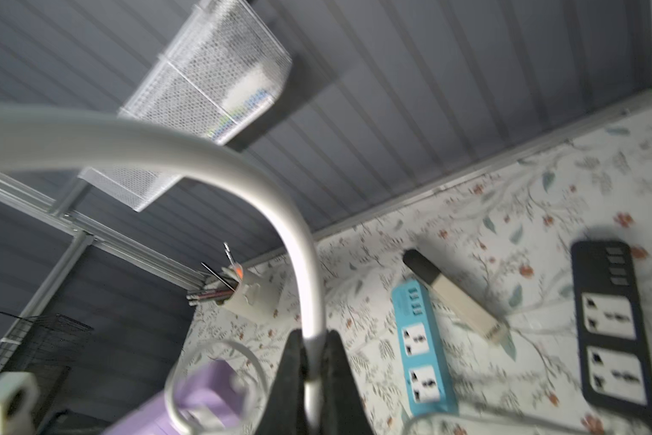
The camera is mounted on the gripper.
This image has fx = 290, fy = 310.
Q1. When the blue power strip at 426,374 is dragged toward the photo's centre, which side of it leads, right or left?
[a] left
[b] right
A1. a

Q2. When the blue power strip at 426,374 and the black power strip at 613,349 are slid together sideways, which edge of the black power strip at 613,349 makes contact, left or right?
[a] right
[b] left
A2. b

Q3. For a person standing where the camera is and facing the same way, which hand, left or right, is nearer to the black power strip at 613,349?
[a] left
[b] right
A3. b

